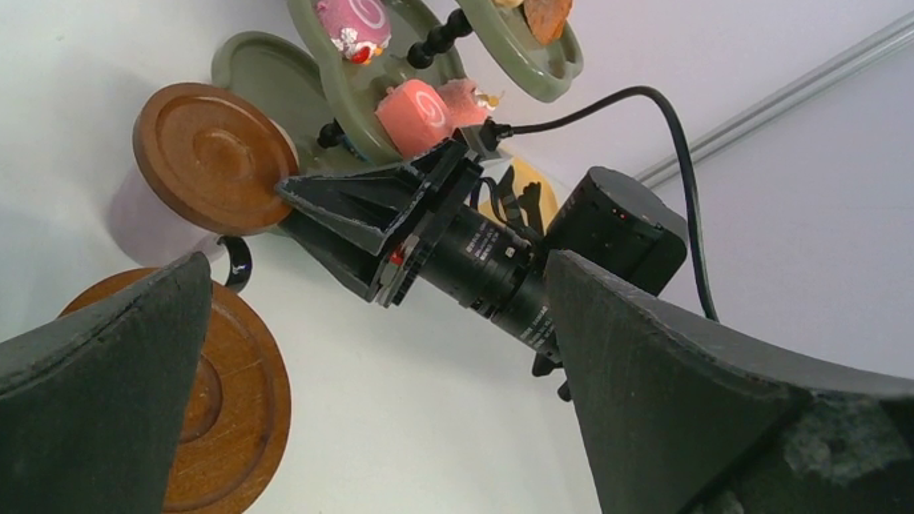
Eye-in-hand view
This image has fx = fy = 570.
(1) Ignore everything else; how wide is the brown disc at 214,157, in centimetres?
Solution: About 9.4 centimetres across.
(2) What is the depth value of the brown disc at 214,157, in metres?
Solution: Depth: 0.354 metres.
